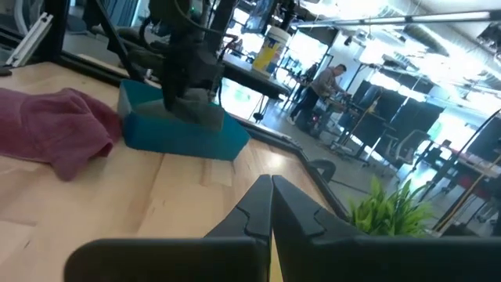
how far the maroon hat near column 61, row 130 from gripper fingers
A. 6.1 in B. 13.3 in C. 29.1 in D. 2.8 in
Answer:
B
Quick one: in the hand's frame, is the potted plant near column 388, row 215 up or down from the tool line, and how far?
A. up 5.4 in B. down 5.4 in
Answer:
B
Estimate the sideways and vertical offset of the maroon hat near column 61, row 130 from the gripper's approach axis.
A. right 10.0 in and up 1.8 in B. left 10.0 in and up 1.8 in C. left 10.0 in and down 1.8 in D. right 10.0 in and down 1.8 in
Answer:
C
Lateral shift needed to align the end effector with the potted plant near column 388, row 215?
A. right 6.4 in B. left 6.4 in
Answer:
A
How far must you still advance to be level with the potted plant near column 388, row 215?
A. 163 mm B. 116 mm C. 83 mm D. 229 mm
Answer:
A
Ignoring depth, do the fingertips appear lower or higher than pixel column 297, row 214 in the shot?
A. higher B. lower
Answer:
A
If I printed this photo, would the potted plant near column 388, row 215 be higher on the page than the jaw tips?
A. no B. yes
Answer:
A
